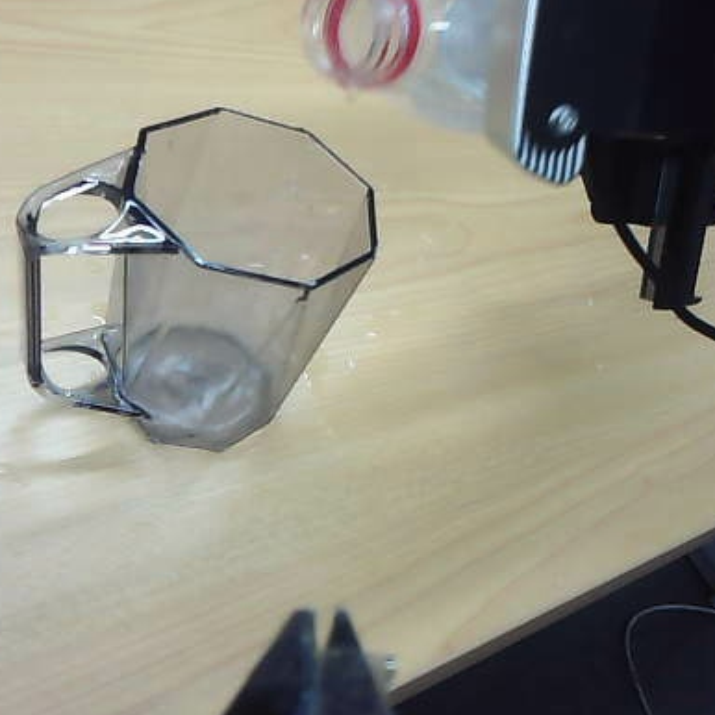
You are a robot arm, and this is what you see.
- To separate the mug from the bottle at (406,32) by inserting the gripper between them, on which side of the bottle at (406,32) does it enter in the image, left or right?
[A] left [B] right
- A
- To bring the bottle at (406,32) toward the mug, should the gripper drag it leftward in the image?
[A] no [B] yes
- B
